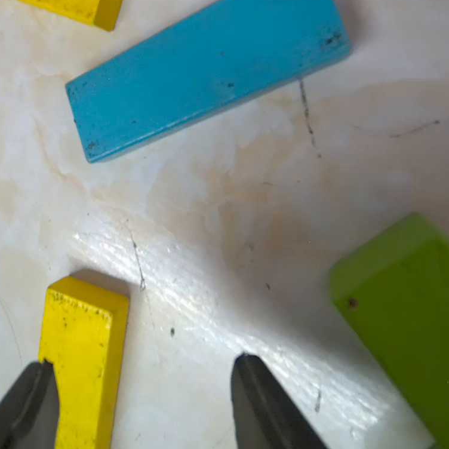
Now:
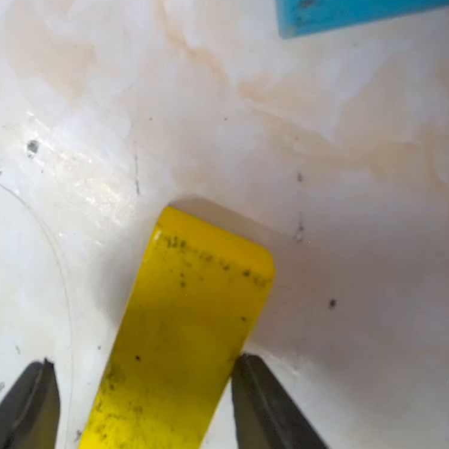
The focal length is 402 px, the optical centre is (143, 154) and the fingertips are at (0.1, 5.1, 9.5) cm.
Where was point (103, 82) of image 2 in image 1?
[22, 202]
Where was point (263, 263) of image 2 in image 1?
[112, 304]
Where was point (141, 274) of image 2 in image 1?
[45, 323]
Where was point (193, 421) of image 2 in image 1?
[87, 428]
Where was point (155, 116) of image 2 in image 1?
[51, 219]
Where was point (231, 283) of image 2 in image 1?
[90, 320]
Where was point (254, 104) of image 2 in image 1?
[101, 202]
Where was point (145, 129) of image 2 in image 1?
[48, 227]
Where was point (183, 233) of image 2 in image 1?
[64, 290]
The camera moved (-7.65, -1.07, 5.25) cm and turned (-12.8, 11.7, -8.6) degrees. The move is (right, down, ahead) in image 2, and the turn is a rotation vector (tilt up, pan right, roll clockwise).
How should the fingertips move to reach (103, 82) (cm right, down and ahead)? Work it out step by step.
Match in image 1: (22, 202)
Lens distortion: small
Without the rotation = (22, 202) rotated by (12.8, -11.7, 8.6) degrees = (-75, 85)
Parallax in x = -75 − 103 = -178 px
Pixels from centre = -75 − 143 = -218 px
Depth = (focal length × move right − pixels from centre × move ahead) / parallax = (402 × (-7.65) − (-218) × 5.25) / (-178) = (-3075.3 − (-1144.5)) / (-178) = -1930.8 / (-178) = 10.8 cm
Right of the camera ≈ -1.1 cm
Down from the camera ≈ -1.8 cm
From the fingertips = (right, down, depth) − fingertips = (-1.1, -1.8, 10.8) − (0.1, 5.1, 9.5) = (-1.2, -6.9, 1.3) cm
Between the fingers? no
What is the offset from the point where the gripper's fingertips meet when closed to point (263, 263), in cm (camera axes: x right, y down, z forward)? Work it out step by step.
Match in image 1: (112, 304)
Lens distortion: small
Without the rotation = (112, 304) rotated by (12.8, -11.7, 8.6) degrees = (15, 200)
Parallax in x = 15 − 263 = -248 px
Pixels from centre = 15 − 143 = -128 px
Depth = (focal length × move right − pixels from centre × move ahead) / parallax = (402 × (-7.65) − (-128) × 5.25) / (-248) = (-3075.3 − (-672)) / (-248) = -2403.3 / (-248) = 9.7 cm
Right of the camera = (x − centre x) × depth / focal length = (263 − 143) × 9.7 / 402 = 2.9 cm
Down from the camera = (y − centre y) × depth / focal length = (263 − 154) × 9.7 / 402 = 2.6 cm
From the fingertips = (right, down, depth) − fingertips = (2.9, 2.6, 9.7) − (0.1, 5.1, 9.5) = (2.8, -2.5, 0.2) cm
Between the fingers? no
